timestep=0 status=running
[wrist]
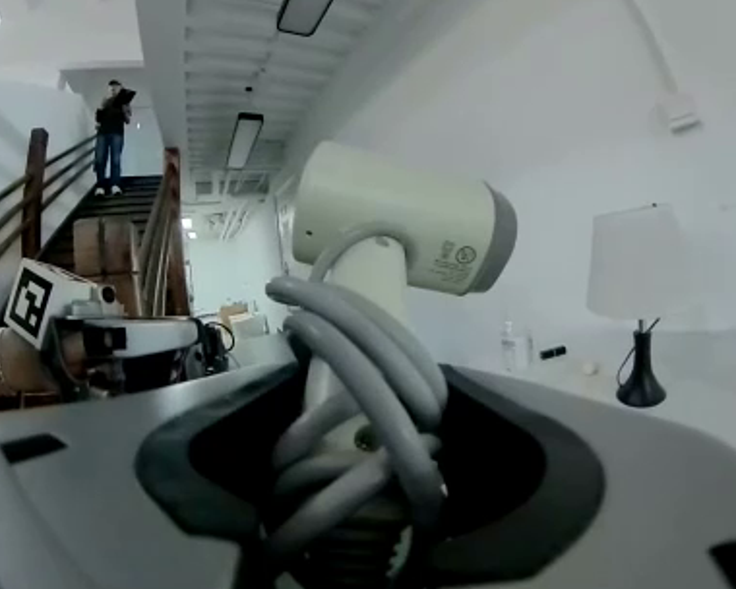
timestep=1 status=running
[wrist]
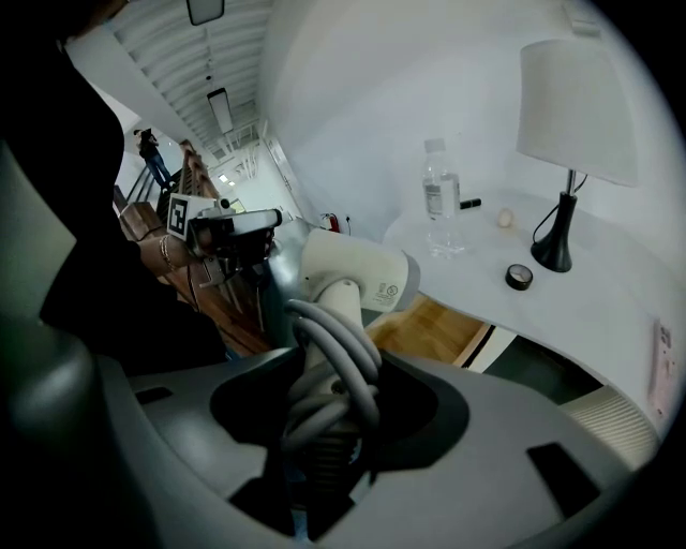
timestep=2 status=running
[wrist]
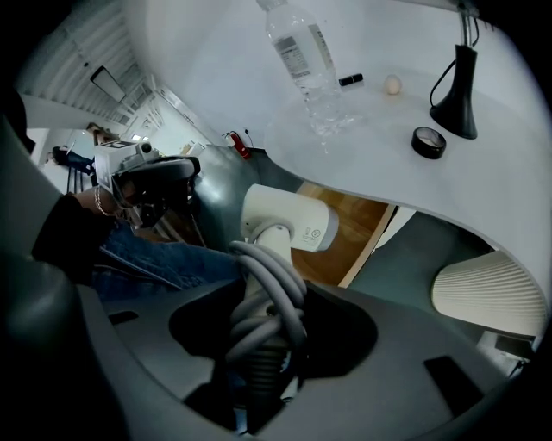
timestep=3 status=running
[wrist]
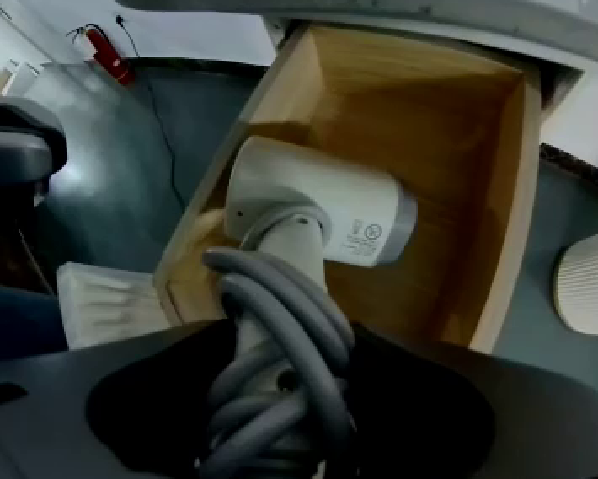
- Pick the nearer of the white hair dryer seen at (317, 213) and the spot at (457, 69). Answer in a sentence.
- The white hair dryer seen at (317, 213) is nearer the lens.
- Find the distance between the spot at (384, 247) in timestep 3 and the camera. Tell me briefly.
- Approximately 143 millimeters.
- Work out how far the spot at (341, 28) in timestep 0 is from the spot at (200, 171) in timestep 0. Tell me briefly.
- Roughly 3438 millimeters in a straight line.
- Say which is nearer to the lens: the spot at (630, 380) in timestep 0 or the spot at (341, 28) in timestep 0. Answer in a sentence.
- The nearer one is the spot at (630, 380) in timestep 0.
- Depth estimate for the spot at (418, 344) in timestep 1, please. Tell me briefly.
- Estimated at 426 millimeters.
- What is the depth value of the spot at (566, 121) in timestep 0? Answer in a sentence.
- That's 728 millimeters.
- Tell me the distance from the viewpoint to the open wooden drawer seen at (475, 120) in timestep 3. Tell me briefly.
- Somewhere near 219 millimeters.
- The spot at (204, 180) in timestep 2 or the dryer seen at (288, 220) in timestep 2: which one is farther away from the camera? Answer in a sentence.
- The spot at (204, 180) in timestep 2 is more distant.
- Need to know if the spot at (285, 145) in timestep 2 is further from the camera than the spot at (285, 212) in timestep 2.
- yes
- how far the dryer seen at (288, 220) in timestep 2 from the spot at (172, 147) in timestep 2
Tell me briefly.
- Approximately 5195 millimeters.
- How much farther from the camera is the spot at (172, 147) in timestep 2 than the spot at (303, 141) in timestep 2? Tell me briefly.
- Around 3050 millimeters deeper.
